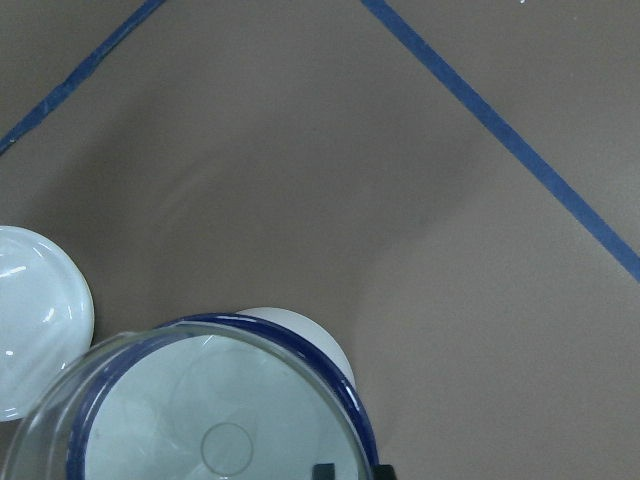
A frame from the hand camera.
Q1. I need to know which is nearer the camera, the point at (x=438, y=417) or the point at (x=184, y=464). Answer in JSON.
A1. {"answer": "point at (x=184, y=464)"}

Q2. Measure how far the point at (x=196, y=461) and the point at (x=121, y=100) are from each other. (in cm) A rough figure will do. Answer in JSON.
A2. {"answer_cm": 20}

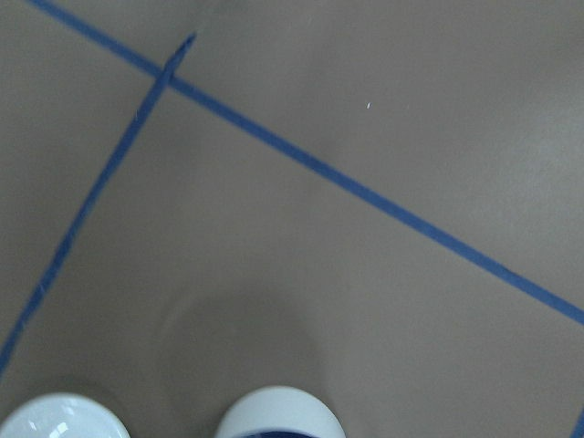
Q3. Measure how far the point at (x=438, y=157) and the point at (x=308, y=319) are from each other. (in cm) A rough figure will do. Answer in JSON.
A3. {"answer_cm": 16}

